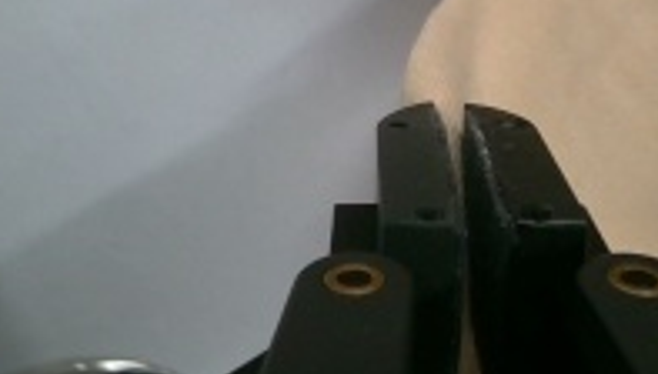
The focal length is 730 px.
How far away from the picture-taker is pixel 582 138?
0.453ft

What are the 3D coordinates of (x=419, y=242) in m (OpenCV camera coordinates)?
(0.010, 0.006, 0.078)

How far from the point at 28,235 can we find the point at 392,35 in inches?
3.22

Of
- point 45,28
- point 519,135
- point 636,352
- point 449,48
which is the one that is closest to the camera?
point 636,352

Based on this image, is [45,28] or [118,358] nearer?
[118,358]

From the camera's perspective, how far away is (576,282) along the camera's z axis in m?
0.072

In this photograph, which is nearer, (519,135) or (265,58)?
(519,135)

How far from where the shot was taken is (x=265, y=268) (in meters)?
0.130

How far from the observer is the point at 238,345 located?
12.4cm

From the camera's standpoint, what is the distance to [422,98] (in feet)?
0.358

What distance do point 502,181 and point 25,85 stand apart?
3.70 inches

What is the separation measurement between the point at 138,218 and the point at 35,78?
0.034 m

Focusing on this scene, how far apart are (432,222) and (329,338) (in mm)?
19

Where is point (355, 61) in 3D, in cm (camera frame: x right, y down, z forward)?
(0.6, -2.6, 15.1)

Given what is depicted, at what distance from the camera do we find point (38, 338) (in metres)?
0.119

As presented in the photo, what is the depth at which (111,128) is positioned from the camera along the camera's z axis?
5.34 inches

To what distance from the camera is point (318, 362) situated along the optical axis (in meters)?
0.063

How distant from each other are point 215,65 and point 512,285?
87mm

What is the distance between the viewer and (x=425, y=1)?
161 mm

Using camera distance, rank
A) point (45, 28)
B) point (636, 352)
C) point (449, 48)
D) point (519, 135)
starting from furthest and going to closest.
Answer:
point (45, 28)
point (449, 48)
point (519, 135)
point (636, 352)

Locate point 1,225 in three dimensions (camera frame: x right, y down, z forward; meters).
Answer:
(-0.054, 0.006, 0.125)

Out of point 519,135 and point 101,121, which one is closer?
point 519,135

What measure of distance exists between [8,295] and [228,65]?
0.058m
